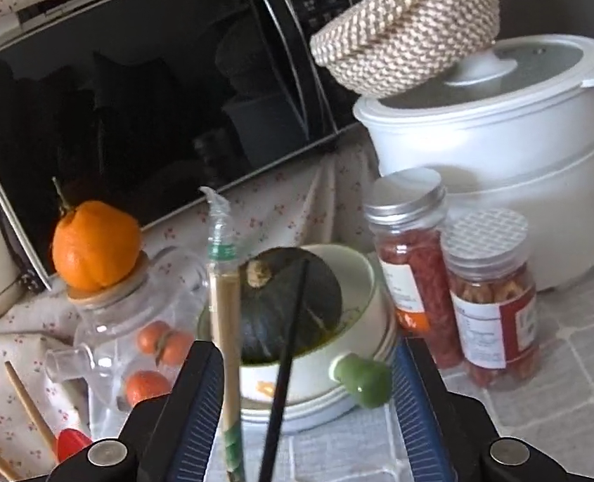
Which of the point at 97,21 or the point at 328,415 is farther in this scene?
the point at 97,21

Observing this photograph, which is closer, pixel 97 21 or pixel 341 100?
pixel 97 21

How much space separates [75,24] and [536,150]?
1.464 ft

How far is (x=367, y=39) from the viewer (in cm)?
37.5

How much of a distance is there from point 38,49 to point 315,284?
36.2 centimetres

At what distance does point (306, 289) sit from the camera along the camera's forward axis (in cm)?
37.3

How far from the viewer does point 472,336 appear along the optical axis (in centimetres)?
32.6

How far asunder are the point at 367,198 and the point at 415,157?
6.3cm

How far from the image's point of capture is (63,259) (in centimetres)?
39.4

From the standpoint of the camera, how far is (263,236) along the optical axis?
0.648 metres

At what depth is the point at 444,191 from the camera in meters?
0.335

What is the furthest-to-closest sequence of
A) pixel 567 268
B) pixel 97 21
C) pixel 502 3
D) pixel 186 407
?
pixel 502 3 → pixel 97 21 → pixel 567 268 → pixel 186 407

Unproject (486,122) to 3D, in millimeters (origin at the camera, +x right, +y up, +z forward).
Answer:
(134, 83, 334)

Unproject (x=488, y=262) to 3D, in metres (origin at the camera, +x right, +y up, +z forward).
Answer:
(0.116, -0.014, 0.292)

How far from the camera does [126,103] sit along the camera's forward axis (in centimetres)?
50.4

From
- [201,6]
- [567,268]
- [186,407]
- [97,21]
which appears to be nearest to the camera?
[186,407]

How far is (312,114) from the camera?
23.48 inches

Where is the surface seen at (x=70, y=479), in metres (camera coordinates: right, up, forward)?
(-0.037, -0.039, 0.070)

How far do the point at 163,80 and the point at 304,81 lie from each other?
0.548ft

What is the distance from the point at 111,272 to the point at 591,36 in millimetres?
574

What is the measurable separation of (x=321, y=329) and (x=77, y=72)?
1.166 feet

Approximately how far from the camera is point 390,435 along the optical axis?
340 mm

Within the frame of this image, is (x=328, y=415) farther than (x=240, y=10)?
No
